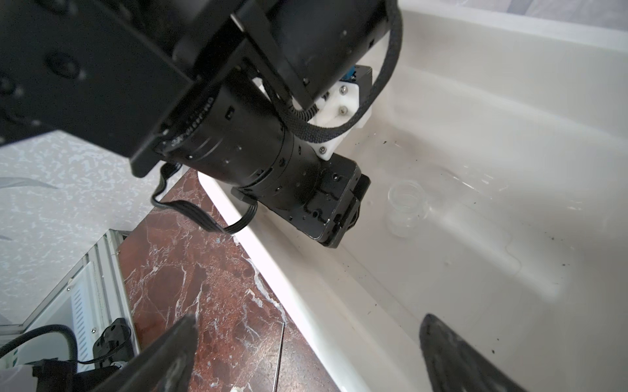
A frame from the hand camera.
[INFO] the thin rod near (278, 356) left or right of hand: Left.
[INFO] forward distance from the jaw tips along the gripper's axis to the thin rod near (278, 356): 4.2 inches.
